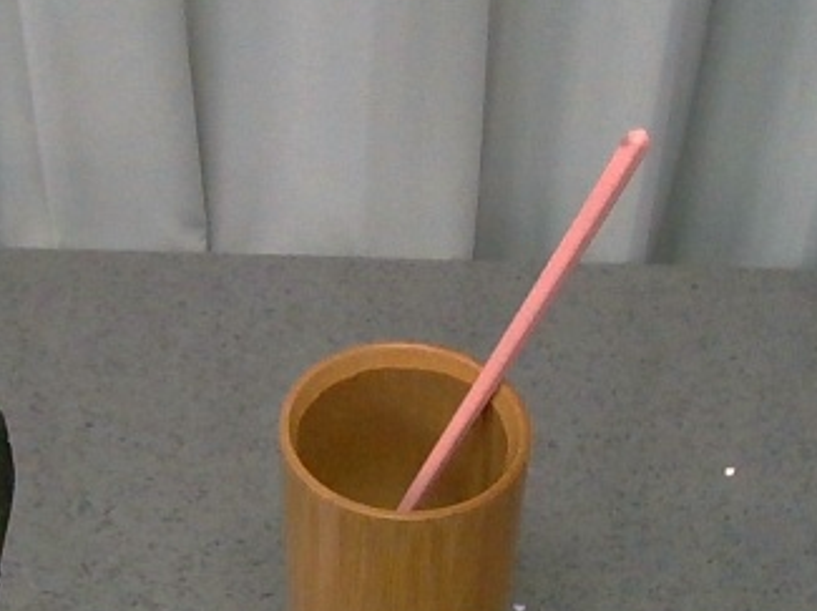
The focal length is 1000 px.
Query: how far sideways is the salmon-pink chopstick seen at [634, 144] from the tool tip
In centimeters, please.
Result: Seen from the wrist camera, the salmon-pink chopstick seen at [634, 144] is offset from the fingertips by 8.8 centimeters right.
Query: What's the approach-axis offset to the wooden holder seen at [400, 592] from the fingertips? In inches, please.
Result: In the pointing direction, the distance still to close between the jaws and the wooden holder seen at [400, 592] is 5.0 inches.
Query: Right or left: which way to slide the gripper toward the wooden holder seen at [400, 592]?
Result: Aligning the TCP with the wooden holder seen at [400, 592] requires a shift to the right.
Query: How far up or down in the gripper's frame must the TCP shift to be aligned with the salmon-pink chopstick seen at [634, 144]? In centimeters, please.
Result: The up/down move of the end effector in its own frame that lines it up with the salmon-pink chopstick seen at [634, 144] is 6.6 centimeters down.
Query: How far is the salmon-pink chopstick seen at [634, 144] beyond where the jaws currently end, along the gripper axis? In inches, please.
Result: Moving straight along its axis, the tool tip reaches the level of the salmon-pink chopstick seen at [634, 144] after 8.0 inches.
